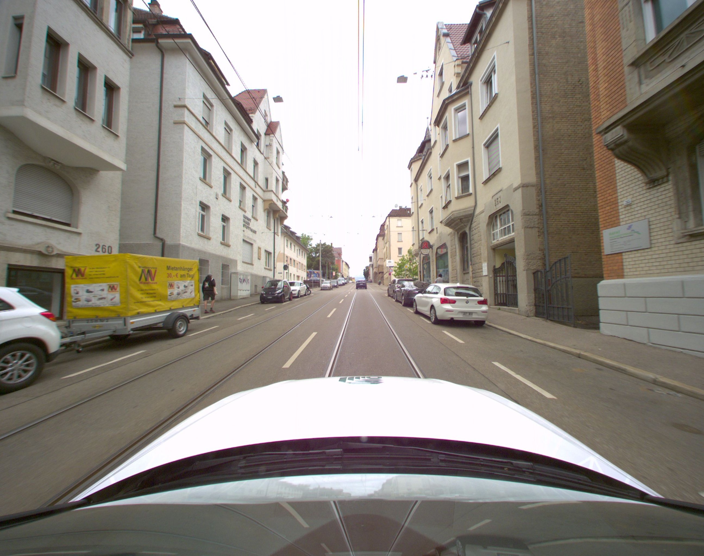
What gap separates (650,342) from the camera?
5.44 m

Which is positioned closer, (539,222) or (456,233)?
(539,222)

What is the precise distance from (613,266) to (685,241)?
1460 millimetres

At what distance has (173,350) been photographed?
5778 millimetres

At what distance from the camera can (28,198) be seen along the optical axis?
24.0 feet

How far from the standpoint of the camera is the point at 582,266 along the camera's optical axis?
9.57 metres

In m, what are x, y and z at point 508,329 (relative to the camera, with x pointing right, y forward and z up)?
(4.59, 7.99, -1.60)

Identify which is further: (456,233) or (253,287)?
(253,287)

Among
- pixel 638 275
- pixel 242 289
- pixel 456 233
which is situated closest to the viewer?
pixel 638 275

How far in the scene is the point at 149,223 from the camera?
13202 mm

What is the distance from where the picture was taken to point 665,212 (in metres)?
5.20

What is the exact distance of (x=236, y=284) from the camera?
17920 mm

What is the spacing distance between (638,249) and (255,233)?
22.6 meters

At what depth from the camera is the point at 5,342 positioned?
3684mm

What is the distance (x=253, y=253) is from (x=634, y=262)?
72.5 ft

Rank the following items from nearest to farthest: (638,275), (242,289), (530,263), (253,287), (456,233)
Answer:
(638,275) → (530,263) → (456,233) → (242,289) → (253,287)

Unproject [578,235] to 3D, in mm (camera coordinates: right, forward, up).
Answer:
(8122, 9658, 1467)

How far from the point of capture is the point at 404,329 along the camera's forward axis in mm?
7793

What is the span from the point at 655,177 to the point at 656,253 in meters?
1.52

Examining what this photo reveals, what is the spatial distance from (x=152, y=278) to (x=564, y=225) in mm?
13222

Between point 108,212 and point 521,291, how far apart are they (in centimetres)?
1529

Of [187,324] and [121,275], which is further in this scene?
[187,324]

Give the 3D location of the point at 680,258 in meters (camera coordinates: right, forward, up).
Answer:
(6.12, 4.98, 0.33)
